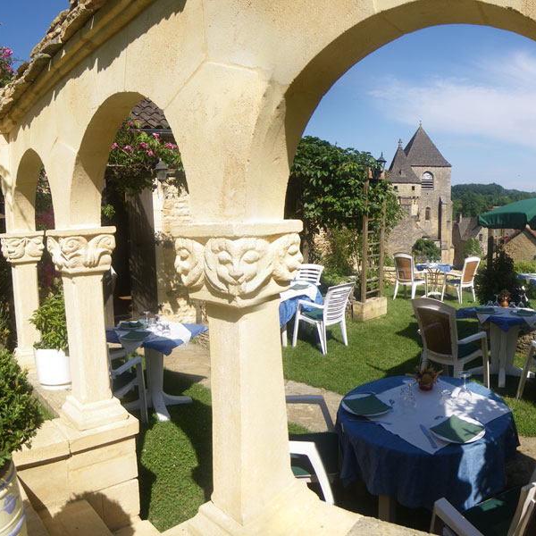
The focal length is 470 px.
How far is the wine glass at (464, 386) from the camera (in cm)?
361.5
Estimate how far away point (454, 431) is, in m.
3.000
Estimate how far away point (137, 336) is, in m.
5.109
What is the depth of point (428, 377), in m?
3.596
